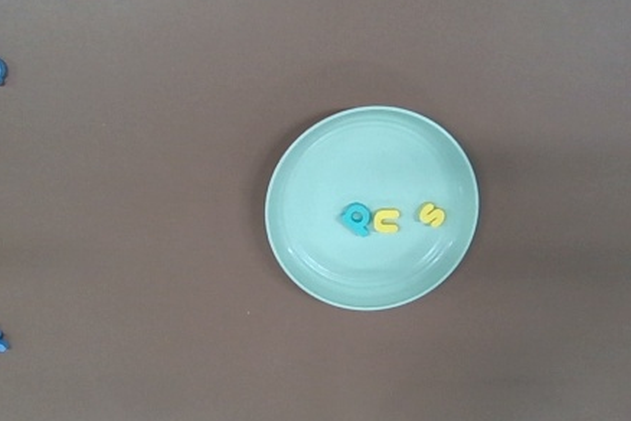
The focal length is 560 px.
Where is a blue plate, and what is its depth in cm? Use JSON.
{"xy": [381, 157], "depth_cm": 51.8}
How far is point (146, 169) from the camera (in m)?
0.524
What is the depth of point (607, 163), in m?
0.529
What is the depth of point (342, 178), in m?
0.524
